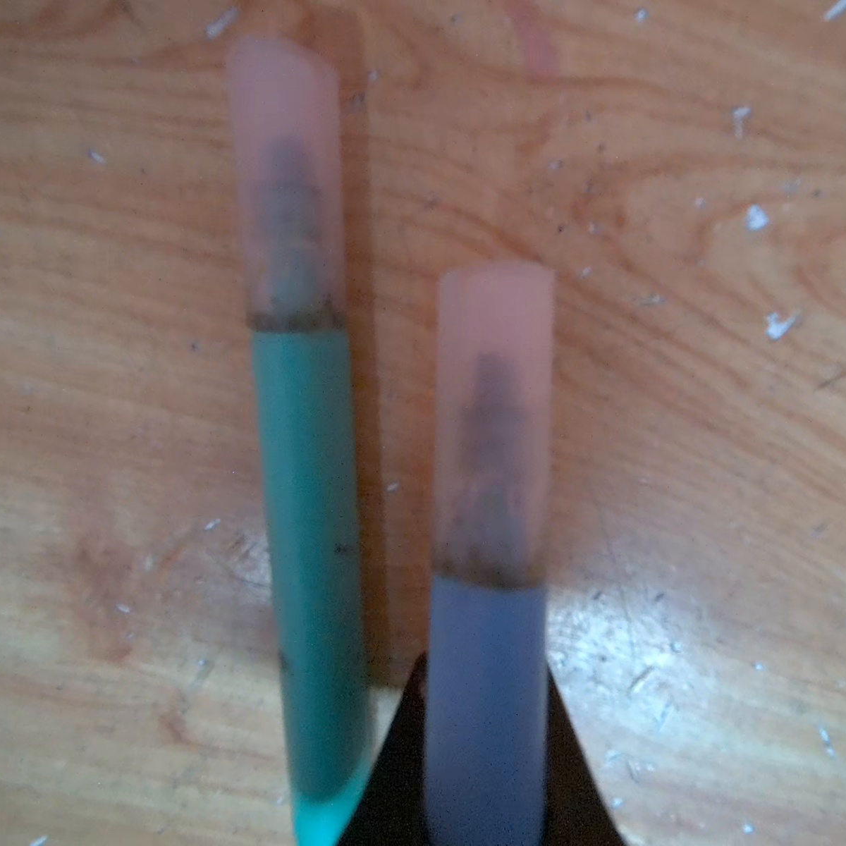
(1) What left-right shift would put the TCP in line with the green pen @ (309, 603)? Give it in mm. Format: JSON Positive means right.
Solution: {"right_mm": -26}
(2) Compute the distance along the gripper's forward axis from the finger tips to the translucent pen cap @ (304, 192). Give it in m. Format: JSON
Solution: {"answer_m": 0.016}
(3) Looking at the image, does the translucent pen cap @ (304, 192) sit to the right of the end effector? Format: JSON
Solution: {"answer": false}
